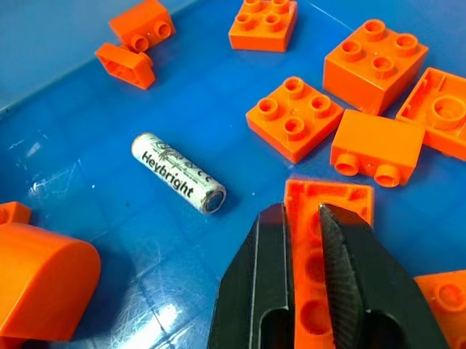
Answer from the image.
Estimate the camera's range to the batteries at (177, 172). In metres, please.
Depth: 0.132 m.
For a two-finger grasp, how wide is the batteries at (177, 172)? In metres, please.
About 0.014 m across.
